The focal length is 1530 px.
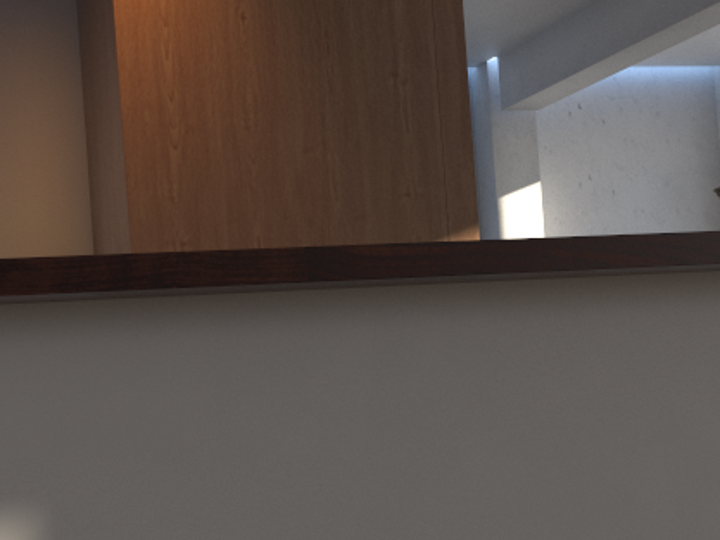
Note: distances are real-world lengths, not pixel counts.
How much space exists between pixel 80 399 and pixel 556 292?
76 cm

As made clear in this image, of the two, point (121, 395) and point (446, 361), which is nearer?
point (121, 395)

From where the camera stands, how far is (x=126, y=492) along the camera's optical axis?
2.14m

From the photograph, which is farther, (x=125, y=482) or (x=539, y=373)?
(x=539, y=373)

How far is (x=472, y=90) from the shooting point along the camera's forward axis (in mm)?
15123

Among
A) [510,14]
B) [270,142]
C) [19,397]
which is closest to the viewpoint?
[19,397]

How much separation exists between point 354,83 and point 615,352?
2.32 meters

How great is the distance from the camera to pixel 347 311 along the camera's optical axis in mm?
2280

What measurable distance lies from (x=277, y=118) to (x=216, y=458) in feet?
7.98

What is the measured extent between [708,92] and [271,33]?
12.2 meters

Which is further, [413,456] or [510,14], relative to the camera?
[510,14]

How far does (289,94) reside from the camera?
4532mm

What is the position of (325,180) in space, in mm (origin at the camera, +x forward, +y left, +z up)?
(4542, 105, 261)

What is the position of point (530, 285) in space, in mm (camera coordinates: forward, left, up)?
(2388, -261, -26)

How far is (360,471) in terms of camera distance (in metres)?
2.26

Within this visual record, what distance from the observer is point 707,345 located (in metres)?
2.48

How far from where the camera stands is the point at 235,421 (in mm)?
2203

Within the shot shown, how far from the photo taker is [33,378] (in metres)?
2.11

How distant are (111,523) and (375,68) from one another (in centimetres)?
272

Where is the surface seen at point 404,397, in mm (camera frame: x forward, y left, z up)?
(2296, -67, -192)

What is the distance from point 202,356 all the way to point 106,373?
0.47 feet

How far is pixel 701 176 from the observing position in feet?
52.2

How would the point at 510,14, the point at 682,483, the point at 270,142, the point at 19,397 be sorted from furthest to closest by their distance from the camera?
1. the point at 510,14
2. the point at 270,142
3. the point at 682,483
4. the point at 19,397
